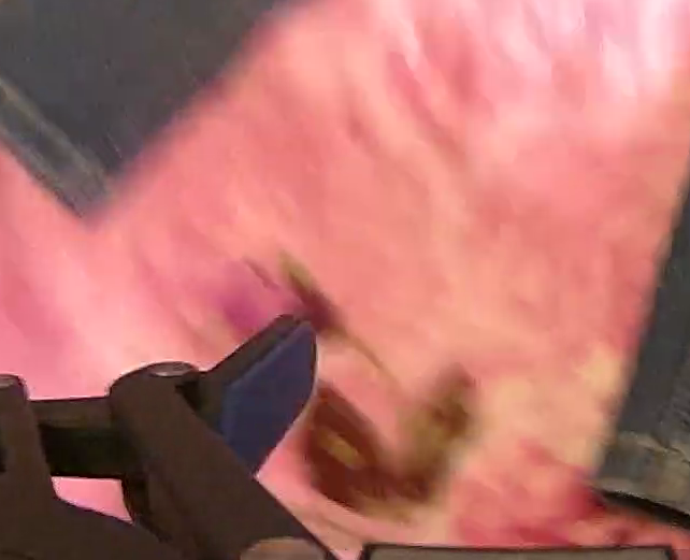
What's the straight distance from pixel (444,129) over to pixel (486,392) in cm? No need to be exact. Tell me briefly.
Roughly 11 centimetres.
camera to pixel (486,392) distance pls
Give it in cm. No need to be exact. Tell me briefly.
It's roughly 28 centimetres from the lens.
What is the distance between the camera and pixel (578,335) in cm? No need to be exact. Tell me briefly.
Depth: 27 centimetres.
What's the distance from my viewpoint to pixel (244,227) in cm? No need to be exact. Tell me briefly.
Roughly 32 centimetres from the viewpoint.
